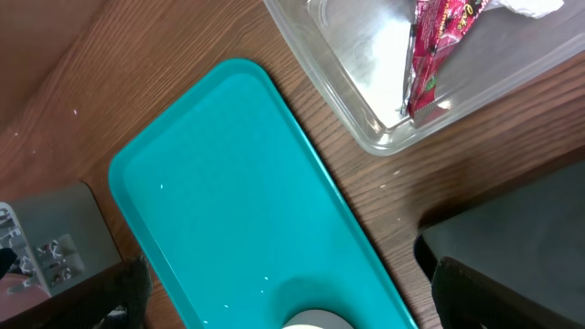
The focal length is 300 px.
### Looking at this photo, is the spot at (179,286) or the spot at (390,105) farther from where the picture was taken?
spot at (179,286)

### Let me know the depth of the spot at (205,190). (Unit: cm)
39.8

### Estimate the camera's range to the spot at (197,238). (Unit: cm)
41.5

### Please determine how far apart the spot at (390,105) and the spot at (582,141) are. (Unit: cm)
16.2

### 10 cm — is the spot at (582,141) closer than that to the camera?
no

